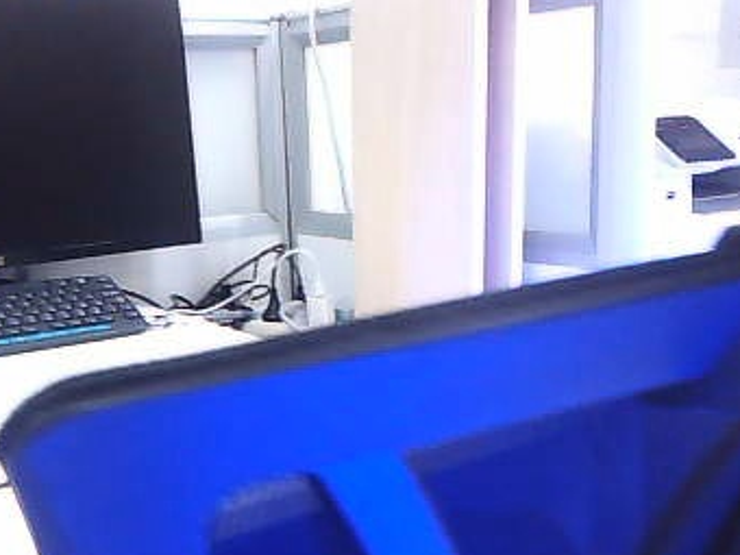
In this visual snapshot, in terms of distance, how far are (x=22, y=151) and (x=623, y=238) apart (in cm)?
70.8

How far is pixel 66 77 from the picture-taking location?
120.8cm

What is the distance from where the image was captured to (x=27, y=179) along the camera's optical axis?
1.200 meters

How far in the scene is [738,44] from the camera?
2.327 m

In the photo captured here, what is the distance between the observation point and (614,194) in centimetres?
101.9

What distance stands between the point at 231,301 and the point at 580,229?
0.559m

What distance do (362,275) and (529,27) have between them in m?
0.331

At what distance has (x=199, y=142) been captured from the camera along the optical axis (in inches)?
60.17

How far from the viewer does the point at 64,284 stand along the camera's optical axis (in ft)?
4.140

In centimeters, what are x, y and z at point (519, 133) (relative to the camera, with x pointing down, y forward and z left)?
(-14.8, 105.2, -15.4)

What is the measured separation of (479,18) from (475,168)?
0.147 meters

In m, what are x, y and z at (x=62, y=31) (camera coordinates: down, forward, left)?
(-0.298, 1.201, 0.373)

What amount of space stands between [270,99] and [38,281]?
50.1 cm

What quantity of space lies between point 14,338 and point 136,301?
0.728ft

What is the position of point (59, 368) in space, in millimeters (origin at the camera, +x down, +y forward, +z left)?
(96, 1023, 328)

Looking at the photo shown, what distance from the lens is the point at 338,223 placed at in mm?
1490

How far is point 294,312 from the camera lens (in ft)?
4.704

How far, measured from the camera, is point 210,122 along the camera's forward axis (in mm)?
1539
